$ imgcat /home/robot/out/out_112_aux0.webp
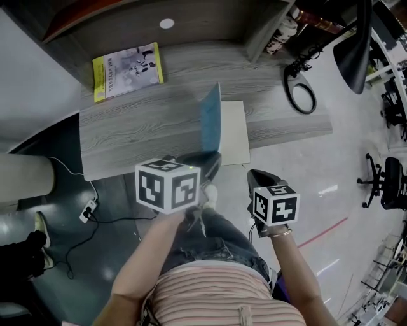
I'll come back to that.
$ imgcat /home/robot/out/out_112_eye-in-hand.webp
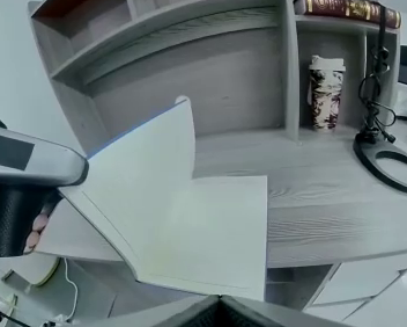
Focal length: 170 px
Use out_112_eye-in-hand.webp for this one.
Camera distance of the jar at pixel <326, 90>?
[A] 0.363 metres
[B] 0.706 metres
A
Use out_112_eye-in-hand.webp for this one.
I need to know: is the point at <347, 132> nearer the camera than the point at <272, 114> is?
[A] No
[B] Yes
B
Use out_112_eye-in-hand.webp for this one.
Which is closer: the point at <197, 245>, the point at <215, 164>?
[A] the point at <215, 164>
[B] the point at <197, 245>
B
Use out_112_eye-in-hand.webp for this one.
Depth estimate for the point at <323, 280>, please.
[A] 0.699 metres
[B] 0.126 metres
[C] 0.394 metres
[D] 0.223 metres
D
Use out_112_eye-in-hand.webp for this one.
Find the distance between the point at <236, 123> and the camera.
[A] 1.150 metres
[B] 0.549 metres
B
